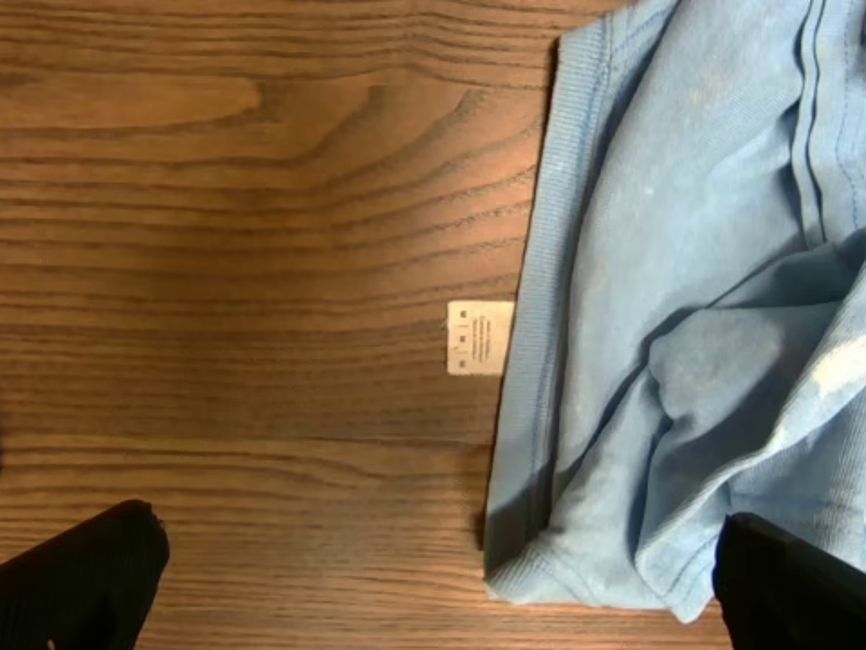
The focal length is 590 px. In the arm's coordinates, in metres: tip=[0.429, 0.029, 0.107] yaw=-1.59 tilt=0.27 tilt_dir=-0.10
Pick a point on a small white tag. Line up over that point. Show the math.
Small white tag: pixel (477, 318)
Where the gripper would land: (429, 363)
Offset right in the picture ≈ 0.016 m
Offset up in the picture ≈ 0.016 m
Picture right, in the arm's axes = (cos(yaw), sin(yaw)) = (cos(-1.59), sin(-1.59)) = (-0.019, -1.000)
Picture up, in the arm's axes = (-sin(yaw), cos(yaw)) = (1.000, -0.019)
Move = offset right × picture right + offset up × picture up = 0.016 × (-0.019, -1.000) + 0.016 × (1.000, -0.019) = (0.016, -0.016) m
Goal = tip + move = (0.429, 0.029) + (0.016, -0.016) = (0.445, 0.013) m
Distance to move = √(0.016² + (-0.016)²) = 0.023 m
Lined up before moving (within 0.02 m)? 0.023 ≥ 0.02, so no
